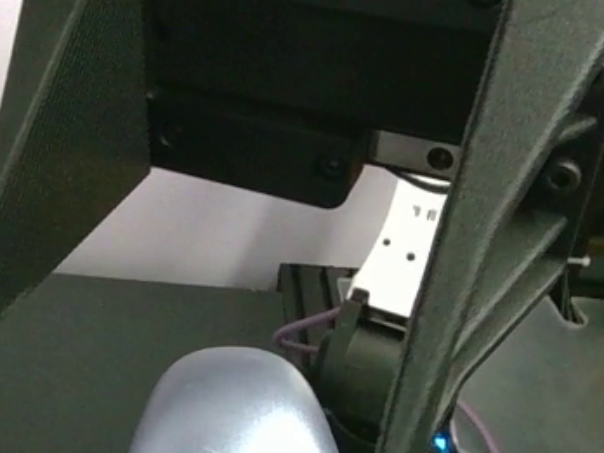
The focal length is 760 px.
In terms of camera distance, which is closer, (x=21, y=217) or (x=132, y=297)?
(x=21, y=217)

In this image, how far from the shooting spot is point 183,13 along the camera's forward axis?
164 millimetres

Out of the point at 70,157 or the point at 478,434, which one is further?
the point at 478,434

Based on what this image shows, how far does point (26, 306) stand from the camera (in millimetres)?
688

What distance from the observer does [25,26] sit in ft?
0.45

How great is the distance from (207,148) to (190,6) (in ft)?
0.11

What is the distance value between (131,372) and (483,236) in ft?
1.81

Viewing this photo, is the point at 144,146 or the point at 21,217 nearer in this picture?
the point at 21,217

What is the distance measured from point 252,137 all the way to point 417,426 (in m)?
0.09

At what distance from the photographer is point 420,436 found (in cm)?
11.0

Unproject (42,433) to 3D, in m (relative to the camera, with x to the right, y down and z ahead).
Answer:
(-0.192, 0.152, 0.549)

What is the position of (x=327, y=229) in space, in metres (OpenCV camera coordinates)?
(0.024, 0.003, 0.803)

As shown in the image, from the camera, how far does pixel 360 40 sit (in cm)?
15.6

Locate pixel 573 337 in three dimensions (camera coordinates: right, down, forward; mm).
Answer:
(261, 107, 768)

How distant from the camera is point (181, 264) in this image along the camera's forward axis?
787 millimetres

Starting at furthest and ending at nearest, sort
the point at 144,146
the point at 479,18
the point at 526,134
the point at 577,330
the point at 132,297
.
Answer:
the point at 577,330 → the point at 132,297 → the point at 144,146 → the point at 479,18 → the point at 526,134

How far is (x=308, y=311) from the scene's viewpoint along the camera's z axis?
2.424 feet

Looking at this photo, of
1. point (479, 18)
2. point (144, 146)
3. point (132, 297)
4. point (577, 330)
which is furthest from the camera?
point (577, 330)

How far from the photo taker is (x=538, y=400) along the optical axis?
0.67 metres

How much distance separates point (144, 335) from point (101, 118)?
0.54 m

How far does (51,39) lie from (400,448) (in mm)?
93

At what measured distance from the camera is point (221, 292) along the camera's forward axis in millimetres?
756

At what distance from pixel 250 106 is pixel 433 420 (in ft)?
0.29
